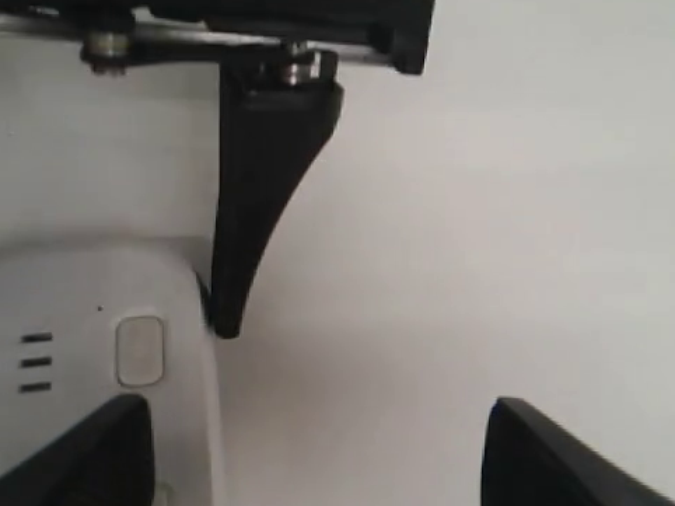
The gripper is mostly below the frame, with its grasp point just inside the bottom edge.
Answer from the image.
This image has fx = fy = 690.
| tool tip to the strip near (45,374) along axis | 5 centimetres |
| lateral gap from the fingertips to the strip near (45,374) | left: 7 centimetres |
